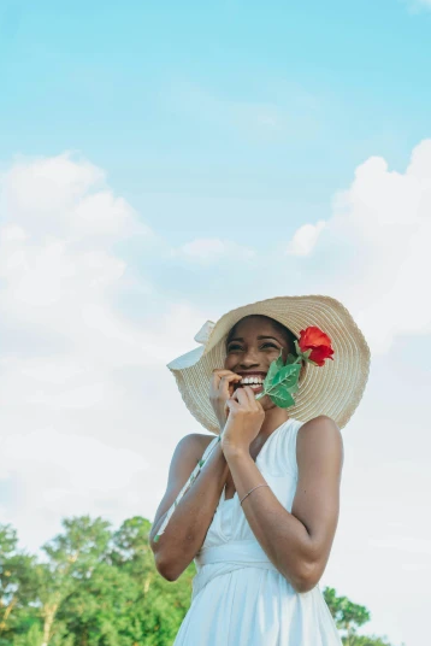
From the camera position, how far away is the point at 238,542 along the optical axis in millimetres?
2211

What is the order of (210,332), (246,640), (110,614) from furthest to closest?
(110,614) → (210,332) → (246,640)

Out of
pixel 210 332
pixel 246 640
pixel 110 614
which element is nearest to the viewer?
pixel 246 640

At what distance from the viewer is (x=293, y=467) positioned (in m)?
2.30

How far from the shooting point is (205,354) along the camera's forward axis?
3.01 meters

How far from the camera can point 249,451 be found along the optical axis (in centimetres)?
245

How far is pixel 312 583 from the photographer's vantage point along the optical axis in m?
2.04

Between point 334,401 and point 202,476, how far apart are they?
2.85ft

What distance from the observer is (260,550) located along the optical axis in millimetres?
2165

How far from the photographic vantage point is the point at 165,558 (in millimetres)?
2275

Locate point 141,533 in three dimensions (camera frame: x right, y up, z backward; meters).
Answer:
(-1.70, -4.84, -19.22)

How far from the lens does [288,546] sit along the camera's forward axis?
2.02 meters

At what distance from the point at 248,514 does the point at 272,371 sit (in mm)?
573

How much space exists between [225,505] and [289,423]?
33cm

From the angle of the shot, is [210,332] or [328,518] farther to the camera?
[210,332]

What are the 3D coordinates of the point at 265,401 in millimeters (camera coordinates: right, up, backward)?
(154, -243, -2533)

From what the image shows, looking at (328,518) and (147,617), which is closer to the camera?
(328,518)

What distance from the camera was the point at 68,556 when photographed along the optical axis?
18.4m

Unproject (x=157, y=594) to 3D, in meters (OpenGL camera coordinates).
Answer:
(-1.28, -5.97, -18.42)

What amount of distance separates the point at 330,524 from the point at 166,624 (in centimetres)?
1690

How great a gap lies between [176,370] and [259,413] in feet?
2.60

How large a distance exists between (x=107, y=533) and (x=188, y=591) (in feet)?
7.71
